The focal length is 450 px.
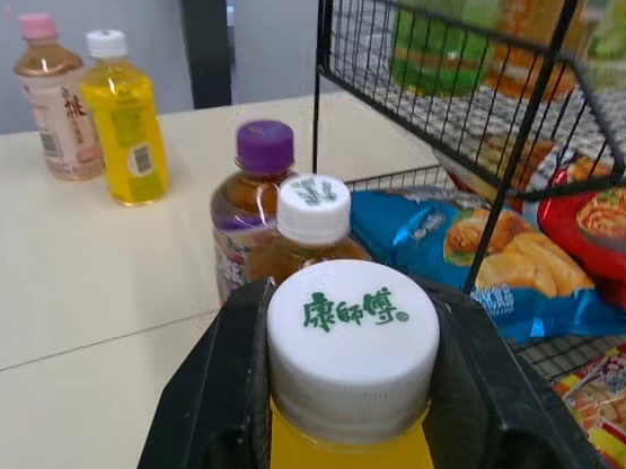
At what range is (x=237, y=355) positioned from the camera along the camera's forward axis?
0.066m

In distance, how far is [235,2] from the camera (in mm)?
699

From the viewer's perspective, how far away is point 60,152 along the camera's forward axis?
446mm

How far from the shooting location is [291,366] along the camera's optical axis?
7.1cm

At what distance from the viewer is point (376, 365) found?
69mm

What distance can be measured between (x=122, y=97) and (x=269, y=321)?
35.8 cm

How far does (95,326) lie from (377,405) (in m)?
0.297

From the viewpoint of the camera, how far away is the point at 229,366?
2.52 inches

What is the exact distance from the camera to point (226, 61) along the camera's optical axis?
2.401ft

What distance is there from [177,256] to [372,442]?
13.02 inches

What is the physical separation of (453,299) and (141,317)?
28.8cm

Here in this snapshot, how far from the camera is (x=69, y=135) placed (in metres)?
0.439

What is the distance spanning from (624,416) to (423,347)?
8.82 inches

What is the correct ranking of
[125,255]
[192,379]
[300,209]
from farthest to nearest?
[125,255]
[300,209]
[192,379]

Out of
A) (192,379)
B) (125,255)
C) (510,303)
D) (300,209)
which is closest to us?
(192,379)

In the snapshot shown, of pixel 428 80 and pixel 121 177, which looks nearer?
pixel 428 80

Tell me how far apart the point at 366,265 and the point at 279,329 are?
0.023 meters

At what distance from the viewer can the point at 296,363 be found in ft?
0.232

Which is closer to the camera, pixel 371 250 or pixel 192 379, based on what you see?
pixel 192 379

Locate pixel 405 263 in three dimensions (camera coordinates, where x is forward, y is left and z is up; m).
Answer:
(0.294, -0.061, -0.019)

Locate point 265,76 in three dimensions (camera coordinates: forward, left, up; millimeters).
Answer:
(772, 82, 274)

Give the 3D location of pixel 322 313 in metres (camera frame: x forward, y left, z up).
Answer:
(0.078, -0.002, -0.014)

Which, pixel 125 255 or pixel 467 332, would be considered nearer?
pixel 467 332
